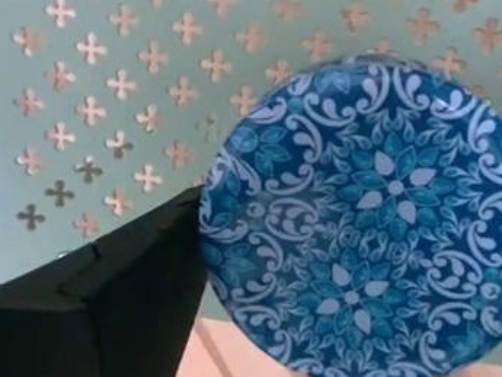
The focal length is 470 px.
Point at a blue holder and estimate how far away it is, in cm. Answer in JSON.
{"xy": [376, 216], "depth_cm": 9.2}
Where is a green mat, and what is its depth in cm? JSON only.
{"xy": [89, 22], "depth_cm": 14.2}
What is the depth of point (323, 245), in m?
0.094
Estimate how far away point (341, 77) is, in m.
0.086
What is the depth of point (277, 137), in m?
0.089
